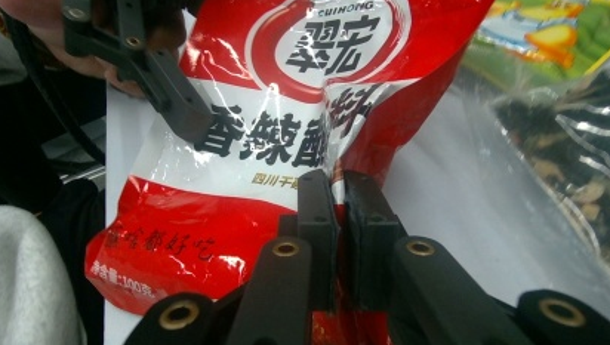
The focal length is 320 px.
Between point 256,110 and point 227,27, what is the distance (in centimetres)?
6.4

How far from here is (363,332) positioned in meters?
0.09

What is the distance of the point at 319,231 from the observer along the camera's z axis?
7.4cm

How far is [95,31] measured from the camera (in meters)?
0.16

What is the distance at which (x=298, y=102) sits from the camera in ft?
0.58

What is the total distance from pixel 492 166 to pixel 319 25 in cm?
12.1

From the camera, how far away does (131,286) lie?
0.366 ft

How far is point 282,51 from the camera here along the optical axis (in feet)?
0.63

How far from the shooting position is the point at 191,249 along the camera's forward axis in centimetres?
11.2

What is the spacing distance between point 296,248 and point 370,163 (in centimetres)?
6.1

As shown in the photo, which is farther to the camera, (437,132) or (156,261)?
(437,132)

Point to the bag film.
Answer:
(274,144)

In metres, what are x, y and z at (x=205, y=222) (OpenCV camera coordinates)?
(-0.040, 0.020, 0.129)

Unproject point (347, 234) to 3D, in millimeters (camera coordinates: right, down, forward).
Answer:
(11, 16, 82)

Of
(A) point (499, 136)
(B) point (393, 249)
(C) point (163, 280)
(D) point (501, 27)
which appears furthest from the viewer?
(D) point (501, 27)

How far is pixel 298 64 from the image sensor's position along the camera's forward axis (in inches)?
7.33

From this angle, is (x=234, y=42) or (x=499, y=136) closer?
(x=499, y=136)

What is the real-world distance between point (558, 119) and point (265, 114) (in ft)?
0.45
